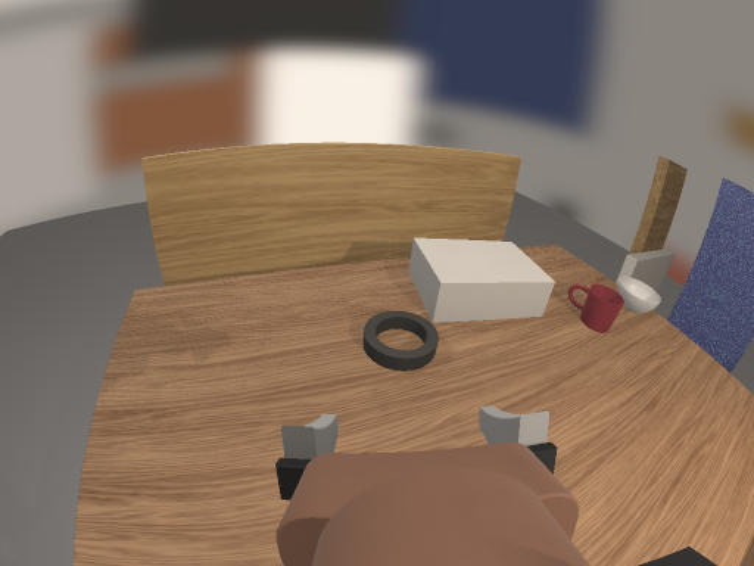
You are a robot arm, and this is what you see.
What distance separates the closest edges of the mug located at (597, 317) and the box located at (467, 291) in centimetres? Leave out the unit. 7.8
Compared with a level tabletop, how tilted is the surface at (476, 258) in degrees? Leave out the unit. 0
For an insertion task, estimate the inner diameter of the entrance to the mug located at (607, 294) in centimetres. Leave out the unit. 7.4
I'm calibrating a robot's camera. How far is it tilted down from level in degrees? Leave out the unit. 30
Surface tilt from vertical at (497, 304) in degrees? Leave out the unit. 0
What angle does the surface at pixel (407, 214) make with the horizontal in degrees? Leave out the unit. 90
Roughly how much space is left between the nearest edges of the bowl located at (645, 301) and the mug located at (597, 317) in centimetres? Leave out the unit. 8.7
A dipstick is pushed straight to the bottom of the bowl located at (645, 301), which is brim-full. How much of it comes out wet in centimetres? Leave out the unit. 4.8
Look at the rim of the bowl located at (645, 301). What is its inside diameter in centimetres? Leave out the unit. 11.7
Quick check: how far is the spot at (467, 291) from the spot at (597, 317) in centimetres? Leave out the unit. 27.9
